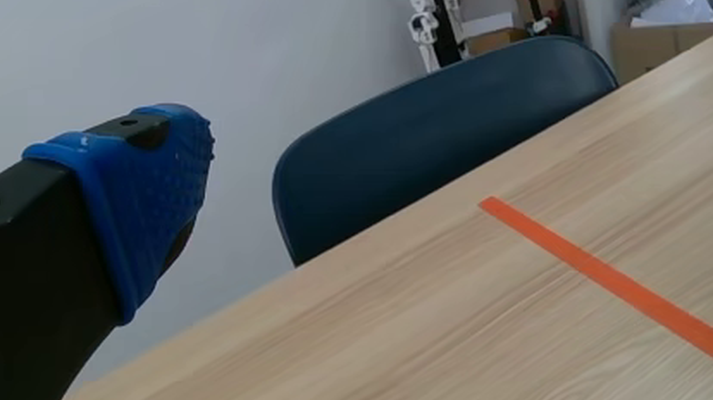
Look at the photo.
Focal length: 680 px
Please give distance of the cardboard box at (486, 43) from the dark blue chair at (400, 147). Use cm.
171.8cm
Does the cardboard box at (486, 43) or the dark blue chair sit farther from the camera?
the cardboard box
